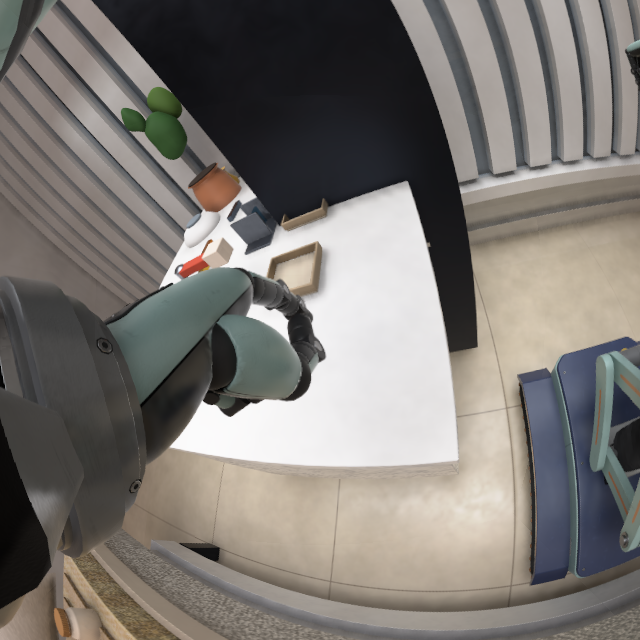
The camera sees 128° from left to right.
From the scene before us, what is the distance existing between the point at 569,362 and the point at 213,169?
119.5 centimetres

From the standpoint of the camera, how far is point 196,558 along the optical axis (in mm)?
716

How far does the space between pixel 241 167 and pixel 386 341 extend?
1.291 ft

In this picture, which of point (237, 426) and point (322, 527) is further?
point (322, 527)

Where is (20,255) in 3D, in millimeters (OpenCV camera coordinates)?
(-1992, -429, 1114)

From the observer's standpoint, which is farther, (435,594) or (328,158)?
(435,594)

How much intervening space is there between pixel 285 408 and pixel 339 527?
0.80m

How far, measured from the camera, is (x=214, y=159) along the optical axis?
0.91m

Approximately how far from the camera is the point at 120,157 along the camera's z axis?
85.8 centimetres

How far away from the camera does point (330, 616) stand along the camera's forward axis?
427mm

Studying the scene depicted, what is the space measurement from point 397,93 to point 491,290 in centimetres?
94.1

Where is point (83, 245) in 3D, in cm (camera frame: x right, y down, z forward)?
(-144.3, -45.4, 128.6)

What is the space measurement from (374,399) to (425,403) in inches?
2.03

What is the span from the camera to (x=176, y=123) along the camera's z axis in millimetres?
636

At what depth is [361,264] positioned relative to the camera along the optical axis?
0.39 metres

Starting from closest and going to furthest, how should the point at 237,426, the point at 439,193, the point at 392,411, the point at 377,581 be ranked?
1. the point at 392,411
2. the point at 237,426
3. the point at 439,193
4. the point at 377,581

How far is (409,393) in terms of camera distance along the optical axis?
258 mm

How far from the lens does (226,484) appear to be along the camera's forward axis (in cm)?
111.5

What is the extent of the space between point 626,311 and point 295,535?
153.7cm

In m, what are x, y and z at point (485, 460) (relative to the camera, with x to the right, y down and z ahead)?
(0.522, 0.443, 0.722)

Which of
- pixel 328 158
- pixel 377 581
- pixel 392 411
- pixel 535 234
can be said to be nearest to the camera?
pixel 392 411

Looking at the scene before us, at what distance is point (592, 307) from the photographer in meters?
0.74

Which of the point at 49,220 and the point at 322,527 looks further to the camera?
the point at 49,220
